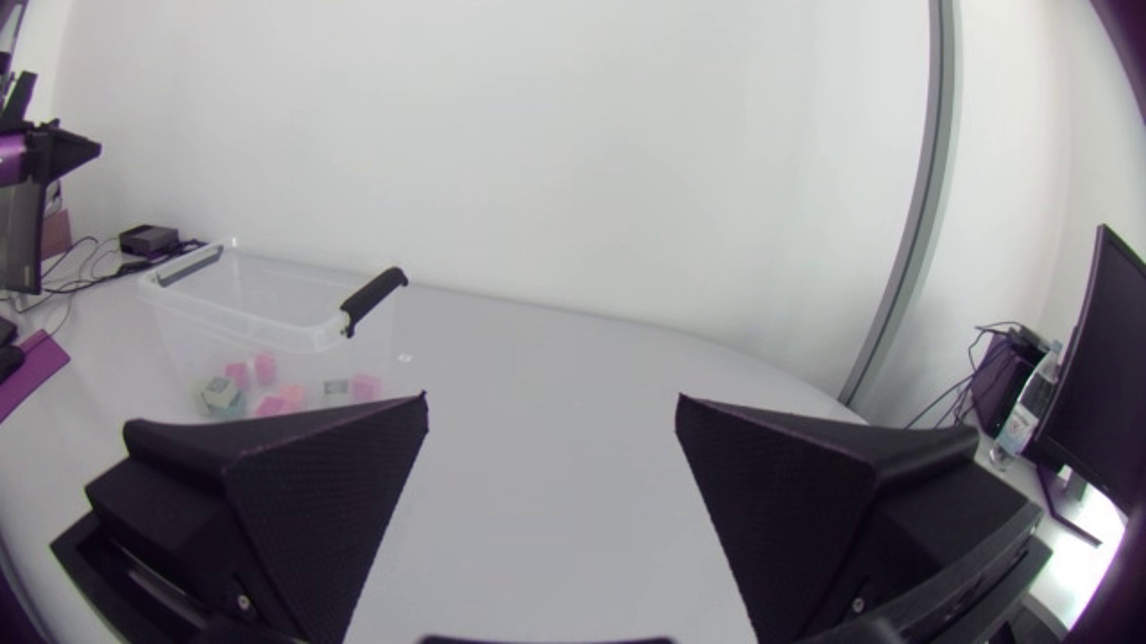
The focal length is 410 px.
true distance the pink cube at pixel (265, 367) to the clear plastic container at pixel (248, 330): 4 centimeters
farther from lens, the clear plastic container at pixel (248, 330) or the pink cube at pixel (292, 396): The pink cube
